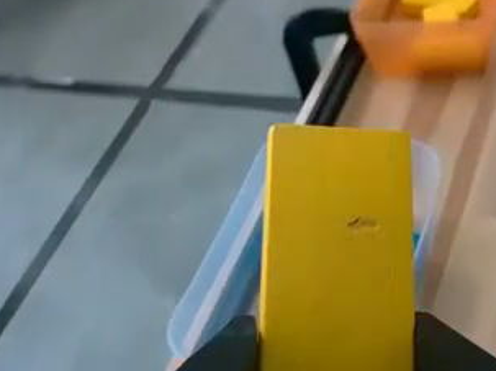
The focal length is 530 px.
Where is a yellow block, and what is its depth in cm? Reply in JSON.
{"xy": [336, 306], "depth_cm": 9.4}
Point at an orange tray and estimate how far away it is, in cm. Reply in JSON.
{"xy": [413, 48], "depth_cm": 49.5}
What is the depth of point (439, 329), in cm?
9.7
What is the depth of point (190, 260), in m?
1.735
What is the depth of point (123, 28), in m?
2.686
